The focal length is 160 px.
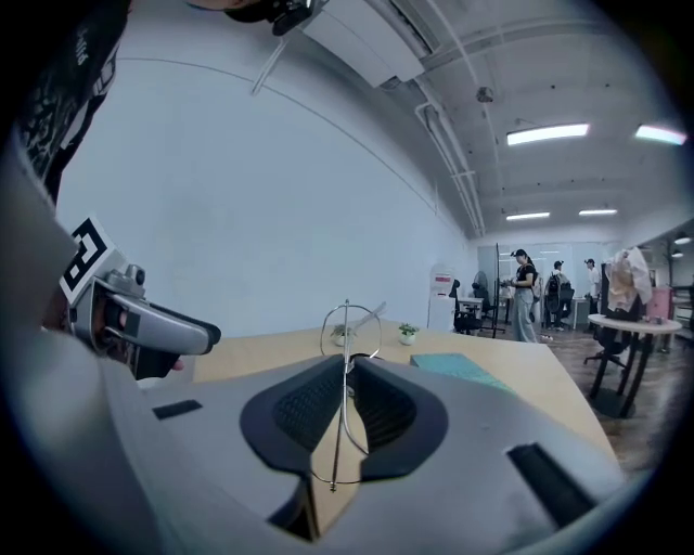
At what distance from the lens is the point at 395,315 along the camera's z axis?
1.45m

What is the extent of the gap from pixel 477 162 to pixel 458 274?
105.16 inches

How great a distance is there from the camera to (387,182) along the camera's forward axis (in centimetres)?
144.3

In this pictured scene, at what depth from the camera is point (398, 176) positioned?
160.7 cm

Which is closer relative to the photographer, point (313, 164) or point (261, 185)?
point (261, 185)

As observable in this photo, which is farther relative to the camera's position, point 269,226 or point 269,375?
point 269,226

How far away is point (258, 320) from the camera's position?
677 millimetres

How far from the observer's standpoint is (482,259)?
3941 millimetres

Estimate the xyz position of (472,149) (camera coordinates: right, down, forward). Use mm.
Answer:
(2566, -2552, 2373)

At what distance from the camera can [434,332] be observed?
0.77m

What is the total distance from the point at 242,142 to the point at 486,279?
213.38 inches

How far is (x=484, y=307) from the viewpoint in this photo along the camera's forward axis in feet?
11.81

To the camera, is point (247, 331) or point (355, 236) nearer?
point (247, 331)

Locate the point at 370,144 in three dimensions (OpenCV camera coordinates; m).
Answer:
(0.215, -1.203, 1.292)

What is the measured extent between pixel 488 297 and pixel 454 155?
388.5 cm

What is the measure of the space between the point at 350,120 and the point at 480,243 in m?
4.83

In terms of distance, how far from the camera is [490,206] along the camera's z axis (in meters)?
3.65
